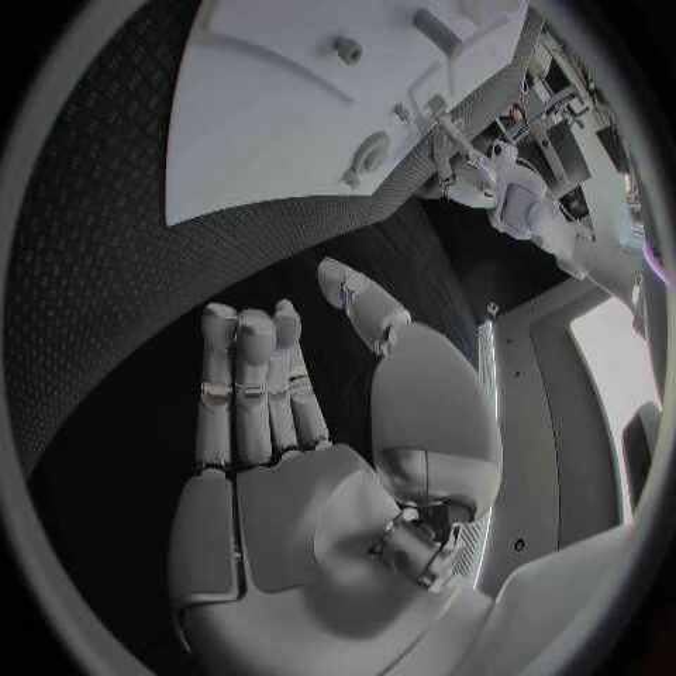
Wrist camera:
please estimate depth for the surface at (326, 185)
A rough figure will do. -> approximately 0.23 m
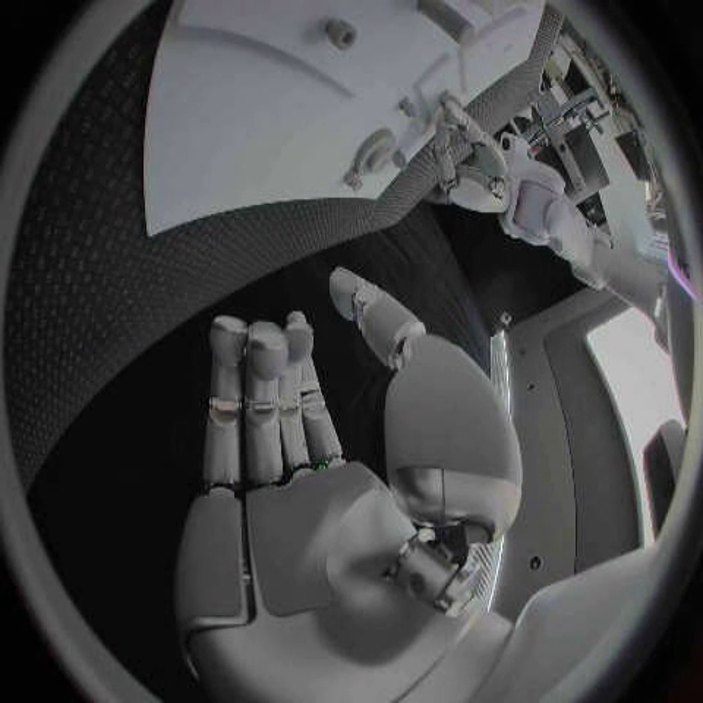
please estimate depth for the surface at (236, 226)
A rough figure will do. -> approximately 0.16 m
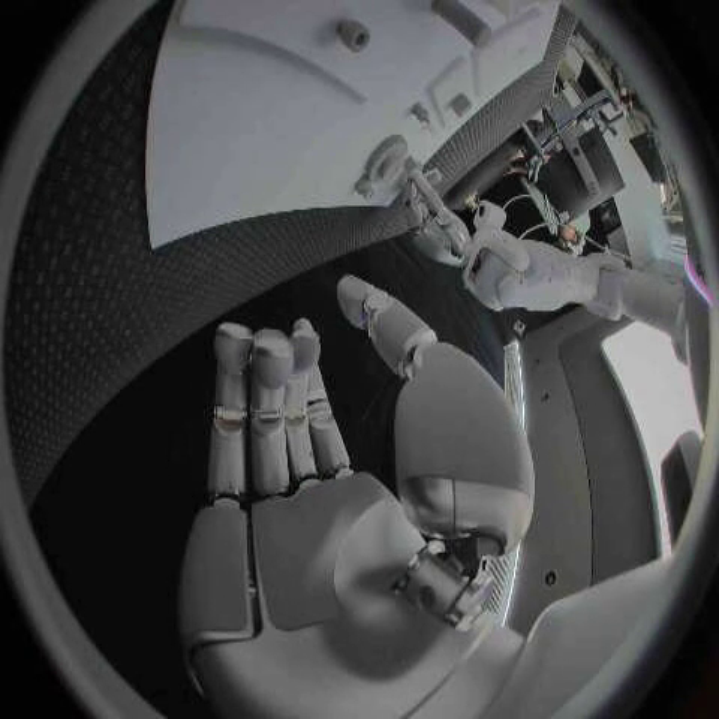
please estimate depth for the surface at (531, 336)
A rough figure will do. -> approximately 3.07 m
